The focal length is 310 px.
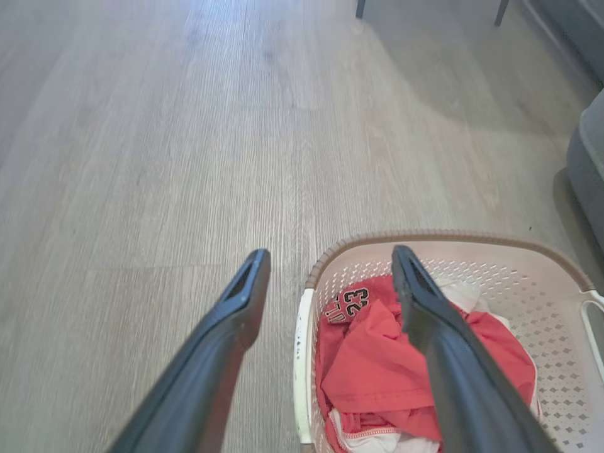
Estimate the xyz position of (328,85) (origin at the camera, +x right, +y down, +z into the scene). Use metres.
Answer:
(0.055, -0.293, 0.623)

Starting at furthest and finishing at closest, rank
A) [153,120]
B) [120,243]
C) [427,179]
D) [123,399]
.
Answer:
[153,120]
[427,179]
[120,243]
[123,399]

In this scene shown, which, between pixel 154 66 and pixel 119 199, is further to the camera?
pixel 154 66

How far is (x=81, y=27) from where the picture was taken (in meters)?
0.697

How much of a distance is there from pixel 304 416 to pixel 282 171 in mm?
379

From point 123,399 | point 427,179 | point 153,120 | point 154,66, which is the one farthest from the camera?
point 154,66

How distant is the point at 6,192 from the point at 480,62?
96.3 cm

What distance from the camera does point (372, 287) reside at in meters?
0.370

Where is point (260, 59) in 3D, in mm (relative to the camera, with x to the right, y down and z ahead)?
(-89, -358, 654)

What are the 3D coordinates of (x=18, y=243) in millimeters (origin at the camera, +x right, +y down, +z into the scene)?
(-407, 25, 475)

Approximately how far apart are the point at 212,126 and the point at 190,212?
0.177 m

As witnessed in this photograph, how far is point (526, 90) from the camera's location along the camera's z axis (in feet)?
2.066

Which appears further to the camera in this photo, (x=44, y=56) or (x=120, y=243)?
(x=44, y=56)

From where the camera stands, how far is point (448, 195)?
0.506 metres

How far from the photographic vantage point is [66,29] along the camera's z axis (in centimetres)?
69.1

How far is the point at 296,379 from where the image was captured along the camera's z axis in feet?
0.772

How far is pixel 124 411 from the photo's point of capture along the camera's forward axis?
374 mm

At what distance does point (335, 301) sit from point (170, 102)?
0.487 m

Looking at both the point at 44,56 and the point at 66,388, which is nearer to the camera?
the point at 66,388

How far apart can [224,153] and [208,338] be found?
0.503 metres

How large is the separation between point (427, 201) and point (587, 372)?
30.9cm

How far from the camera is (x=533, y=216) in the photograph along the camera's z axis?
48.6cm

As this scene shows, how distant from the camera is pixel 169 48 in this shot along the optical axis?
66.5 cm
